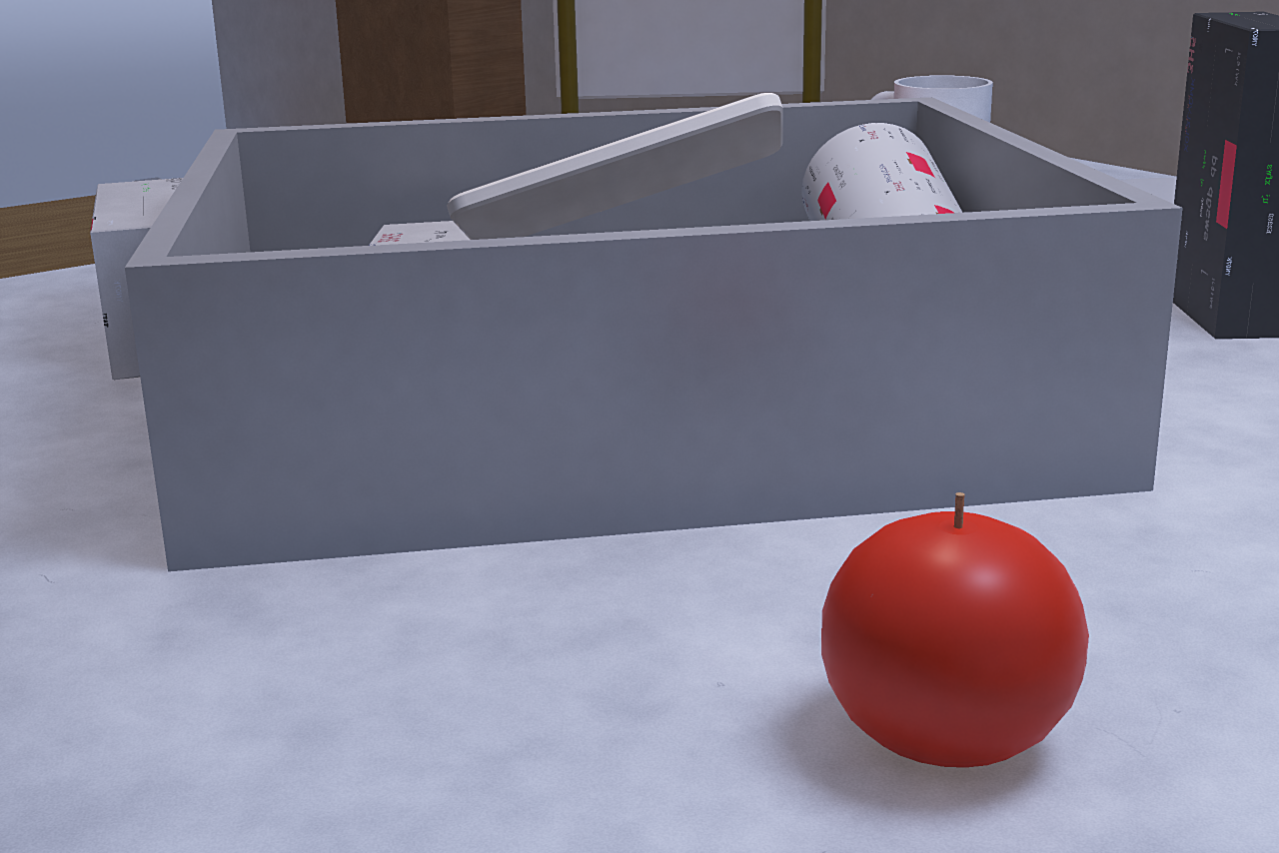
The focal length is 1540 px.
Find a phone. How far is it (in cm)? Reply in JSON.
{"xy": [623, 171], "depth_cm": 66.2}
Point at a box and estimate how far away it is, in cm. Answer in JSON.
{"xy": [1230, 177], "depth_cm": 80.7}
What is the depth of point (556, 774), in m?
0.454
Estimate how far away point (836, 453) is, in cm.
61.4
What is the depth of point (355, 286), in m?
0.562
